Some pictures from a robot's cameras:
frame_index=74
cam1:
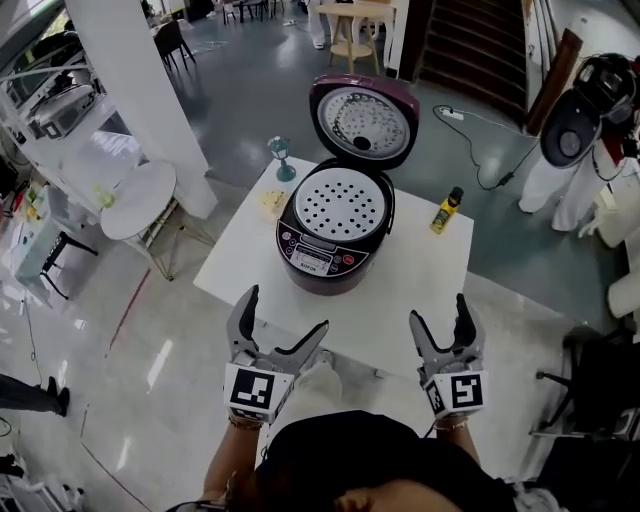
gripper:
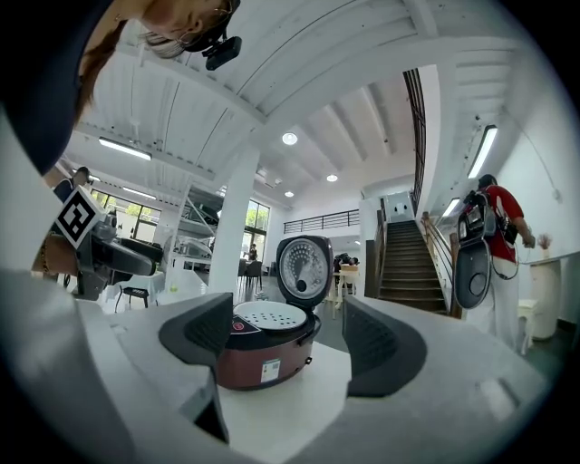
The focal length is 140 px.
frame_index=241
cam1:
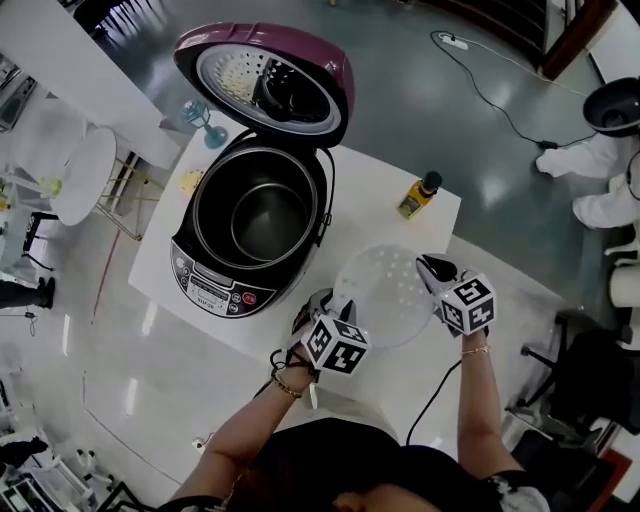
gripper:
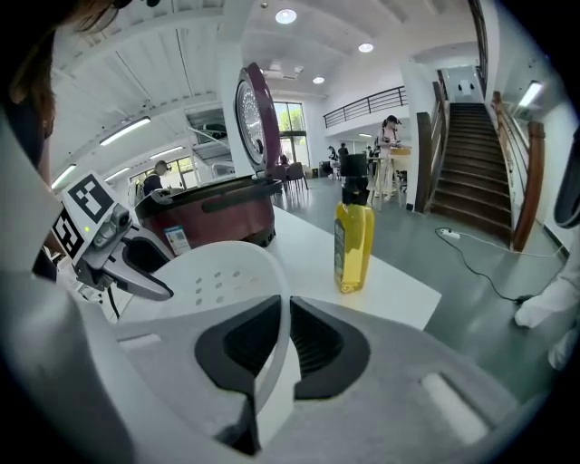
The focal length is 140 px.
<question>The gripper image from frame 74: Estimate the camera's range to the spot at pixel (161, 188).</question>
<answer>3.27m.</answer>
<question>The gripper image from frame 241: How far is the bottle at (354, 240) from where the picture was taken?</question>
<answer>0.16m.</answer>
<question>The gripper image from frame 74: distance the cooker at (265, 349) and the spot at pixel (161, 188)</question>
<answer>5.11m.</answer>
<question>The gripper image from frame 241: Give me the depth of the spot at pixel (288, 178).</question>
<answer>3.28m.</answer>
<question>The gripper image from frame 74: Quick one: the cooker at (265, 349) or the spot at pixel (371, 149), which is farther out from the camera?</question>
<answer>The spot at pixel (371, 149).</answer>
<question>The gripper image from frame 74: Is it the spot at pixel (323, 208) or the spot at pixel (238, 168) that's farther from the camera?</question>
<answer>The spot at pixel (323, 208).</answer>
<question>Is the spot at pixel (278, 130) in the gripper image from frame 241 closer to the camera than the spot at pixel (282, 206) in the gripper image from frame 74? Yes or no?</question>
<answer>Yes.</answer>
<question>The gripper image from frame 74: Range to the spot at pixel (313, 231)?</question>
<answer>7.15m.</answer>
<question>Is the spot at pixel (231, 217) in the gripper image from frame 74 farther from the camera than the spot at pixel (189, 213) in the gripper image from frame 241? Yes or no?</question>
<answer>Yes.</answer>
